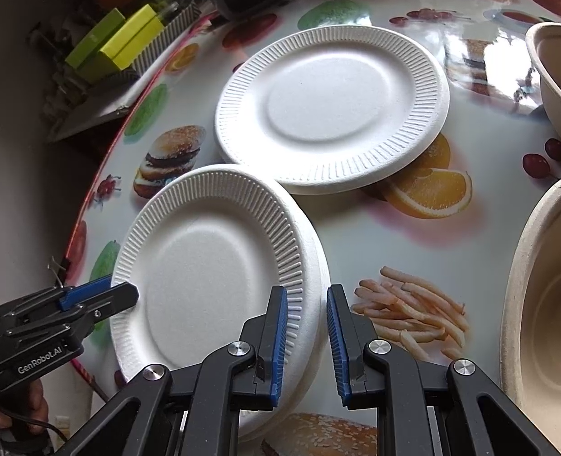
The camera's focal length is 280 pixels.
[request] I want to know how far the point at (254, 343) is from the camera. Answer in mm. Roughly is fine. Leave out the unit.
[reply] 87
[request] Camera-to-point at (178, 197) range in mm? Roughly is fine. Leave out the unit.
[reply] 190
[request] Give me the range from the camera to the point at (474, 343). Answer in mm. Roughly is fine. Leave out the unit.
[reply] 100
[request] Distance, the point at (474, 343) to the point at (254, 146) in mm? Roughly is fine. Leave out the unit.
[reply] 178
[request] What's the distance from my viewpoint to the point at (148, 125) in mm? Roughly is fine. Leave out the unit.
[reply] 305
[request] As seen in the photo, which lies farther from the camera: the point at (497, 414) or the point at (254, 146)?
[reply] point at (254, 146)
[request] I want to know how far the point at (202, 233) is from the camera. Answer in mm. Roughly is fine. Leave out the unit.
[reply] 181
